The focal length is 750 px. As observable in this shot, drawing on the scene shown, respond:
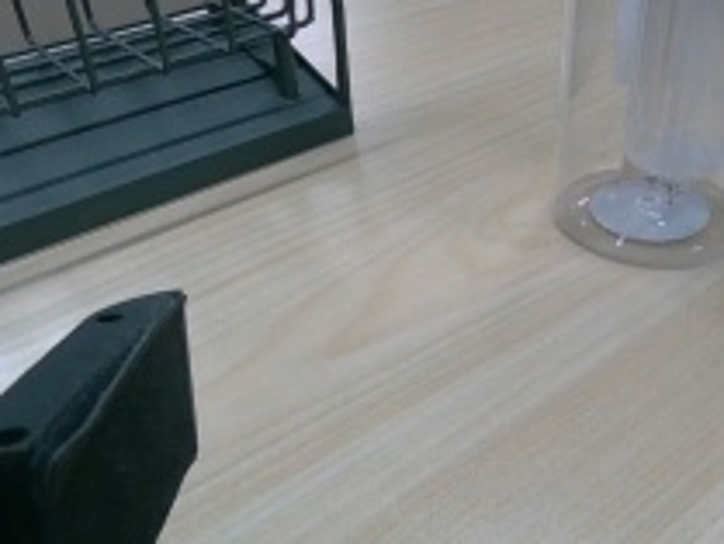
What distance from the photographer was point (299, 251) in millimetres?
265

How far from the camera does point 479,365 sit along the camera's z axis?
209 millimetres

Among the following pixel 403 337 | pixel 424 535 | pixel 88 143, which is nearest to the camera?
pixel 424 535

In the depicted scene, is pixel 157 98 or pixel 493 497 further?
pixel 157 98

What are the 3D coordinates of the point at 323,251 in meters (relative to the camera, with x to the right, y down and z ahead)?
(-0.013, -0.007, 0.264)

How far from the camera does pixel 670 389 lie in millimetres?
196

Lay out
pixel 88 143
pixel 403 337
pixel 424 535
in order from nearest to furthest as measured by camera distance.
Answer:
pixel 424 535 → pixel 403 337 → pixel 88 143

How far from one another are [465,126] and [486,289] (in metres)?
0.125

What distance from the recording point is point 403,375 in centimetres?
20.8

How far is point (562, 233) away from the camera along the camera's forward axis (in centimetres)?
26.1

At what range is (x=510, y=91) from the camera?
1.215 feet

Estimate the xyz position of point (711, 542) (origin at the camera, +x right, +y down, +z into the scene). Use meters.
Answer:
(0.076, 0.059, 0.158)

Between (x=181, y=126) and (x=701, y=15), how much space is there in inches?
7.81

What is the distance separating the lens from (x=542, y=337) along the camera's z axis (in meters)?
0.218

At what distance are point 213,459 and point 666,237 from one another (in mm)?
153

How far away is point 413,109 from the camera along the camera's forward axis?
361 mm

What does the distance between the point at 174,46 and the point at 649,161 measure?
0.709ft

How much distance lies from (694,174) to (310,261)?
0.127m

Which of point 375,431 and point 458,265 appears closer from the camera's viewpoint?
point 375,431

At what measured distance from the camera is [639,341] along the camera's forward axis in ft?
0.700

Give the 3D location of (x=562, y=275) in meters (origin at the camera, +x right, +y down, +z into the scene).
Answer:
(0.066, 0.001, 0.241)

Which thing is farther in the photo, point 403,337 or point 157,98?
point 157,98

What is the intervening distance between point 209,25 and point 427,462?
0.250m
